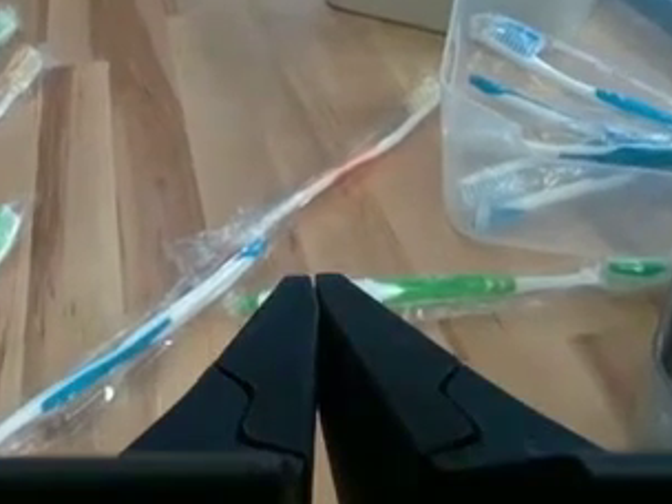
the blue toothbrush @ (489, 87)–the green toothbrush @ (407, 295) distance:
141 millimetres
